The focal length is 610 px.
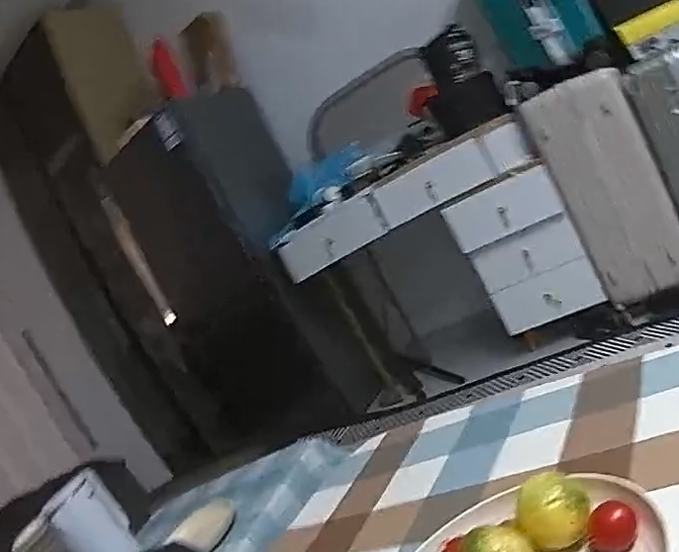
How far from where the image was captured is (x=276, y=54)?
252.0cm

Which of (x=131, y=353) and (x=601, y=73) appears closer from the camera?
(x=601, y=73)

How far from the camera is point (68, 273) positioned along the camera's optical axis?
2.911 m

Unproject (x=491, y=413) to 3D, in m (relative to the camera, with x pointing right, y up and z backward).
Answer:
(0.153, -0.139, -0.591)

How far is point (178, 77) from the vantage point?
2.546m

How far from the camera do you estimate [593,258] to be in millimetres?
1703

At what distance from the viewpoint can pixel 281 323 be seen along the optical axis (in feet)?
7.450

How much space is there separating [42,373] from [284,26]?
2267 mm

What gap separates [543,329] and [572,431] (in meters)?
1.541

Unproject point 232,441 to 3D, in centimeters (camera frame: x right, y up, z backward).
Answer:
(-53.2, -74.2, -278.6)

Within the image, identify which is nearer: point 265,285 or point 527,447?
point 527,447

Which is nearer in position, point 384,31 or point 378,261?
point 384,31

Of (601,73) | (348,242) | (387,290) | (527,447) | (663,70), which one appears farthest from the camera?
(387,290)

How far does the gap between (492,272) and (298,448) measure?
3.161 ft

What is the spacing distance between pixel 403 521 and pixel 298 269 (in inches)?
66.75

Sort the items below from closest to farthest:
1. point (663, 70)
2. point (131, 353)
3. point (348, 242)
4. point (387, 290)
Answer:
1. point (663, 70)
2. point (348, 242)
3. point (387, 290)
4. point (131, 353)

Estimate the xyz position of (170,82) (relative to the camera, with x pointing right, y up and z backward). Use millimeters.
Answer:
(-787, 860, -2531)

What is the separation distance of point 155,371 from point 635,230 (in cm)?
221.5

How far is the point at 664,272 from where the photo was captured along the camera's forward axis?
1604 mm

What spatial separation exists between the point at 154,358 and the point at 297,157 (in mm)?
1119

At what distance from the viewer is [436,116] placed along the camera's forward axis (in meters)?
1.908

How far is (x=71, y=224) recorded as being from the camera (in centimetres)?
277.6

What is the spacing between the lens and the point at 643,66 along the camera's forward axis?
1474mm
